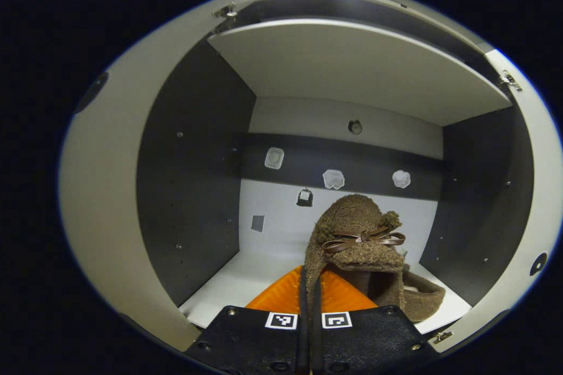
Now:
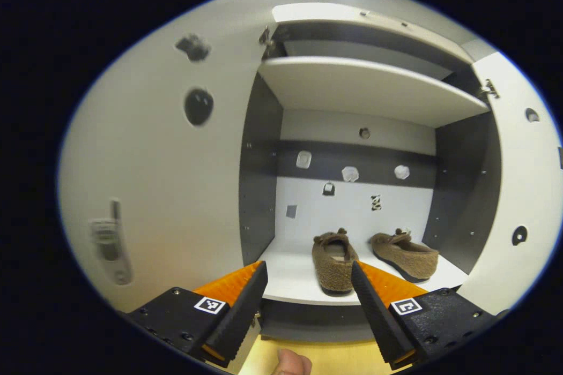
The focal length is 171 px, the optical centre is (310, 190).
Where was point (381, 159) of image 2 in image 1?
[375, 161]
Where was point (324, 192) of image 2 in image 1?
[299, 200]
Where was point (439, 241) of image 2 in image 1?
[441, 266]
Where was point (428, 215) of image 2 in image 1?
[430, 234]
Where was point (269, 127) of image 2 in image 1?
[229, 115]
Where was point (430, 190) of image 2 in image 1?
[434, 204]
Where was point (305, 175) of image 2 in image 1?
[277, 179]
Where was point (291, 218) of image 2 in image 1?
[257, 232]
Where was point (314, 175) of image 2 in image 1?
[288, 179]
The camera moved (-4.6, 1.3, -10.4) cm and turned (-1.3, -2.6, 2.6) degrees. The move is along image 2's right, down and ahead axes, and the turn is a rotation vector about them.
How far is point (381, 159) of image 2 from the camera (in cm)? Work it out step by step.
In image 1: (375, 161)
Lens distortion: too large to triangulate
Estimated depth ≈ 44.1 cm
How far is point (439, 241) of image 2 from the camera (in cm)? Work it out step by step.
In image 1: (441, 266)
Lens distortion: too large to triangulate
Estimated depth ≈ 36.9 cm
